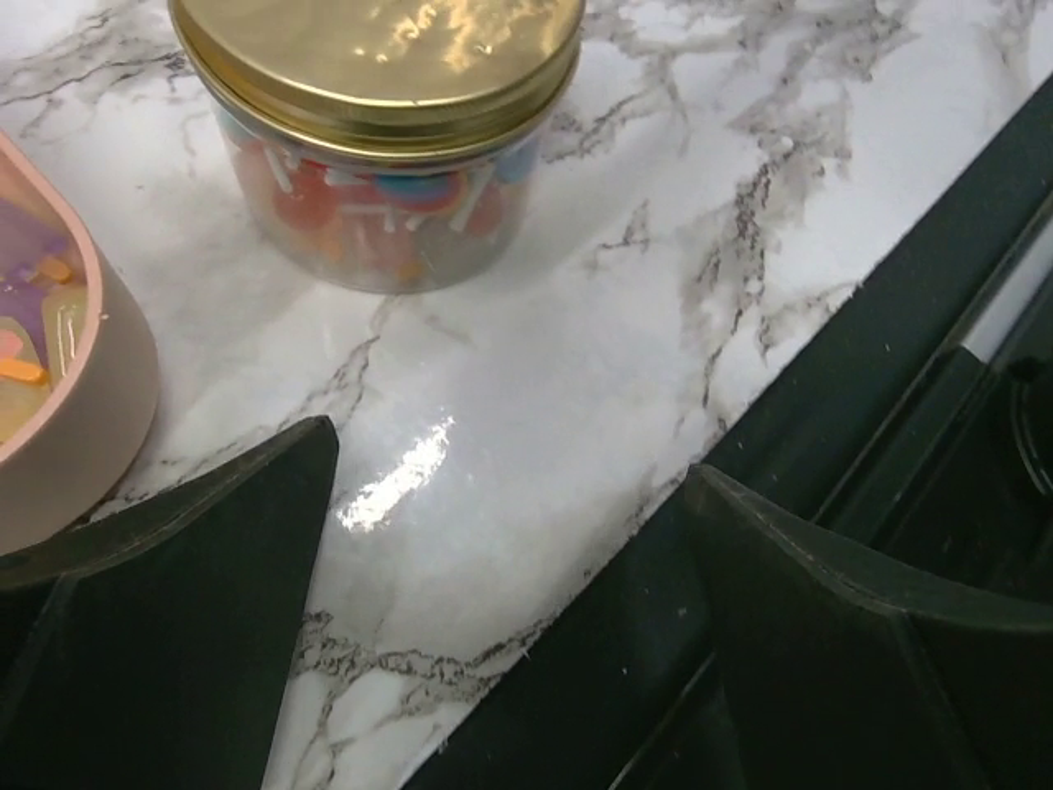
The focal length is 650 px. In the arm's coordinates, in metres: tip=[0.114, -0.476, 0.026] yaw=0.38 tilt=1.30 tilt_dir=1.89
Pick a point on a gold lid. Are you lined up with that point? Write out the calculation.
Gold lid: pixel (389, 81)
Spot straight below the gripper: (496, 495)
Gap right in the picture ≈ -0.031 m
Gap up in the picture ≈ 0.055 m
Picture right, in the arm's axes = (cos(yaw), sin(yaw)) = (cos(0.38), sin(0.38)) = (0.929, 0.371)
Picture up, in the arm's axes = (-sin(yaw), cos(yaw)) = (-0.371, 0.929)
Move = gap right · picture right + gap up · picture up = -0.031 · (0.929, 0.371) + 0.055 · (-0.371, 0.929) = (-0.049, 0.040) m
Goal = tip + move = (0.114, -0.476) + (-0.049, 0.040) = (0.065, -0.436) m
Length of the move = √((-0.049)² + 0.040²) = 0.063 m
Lined up (within 0.02 m)? 0.063 ≥ 0.02, so no
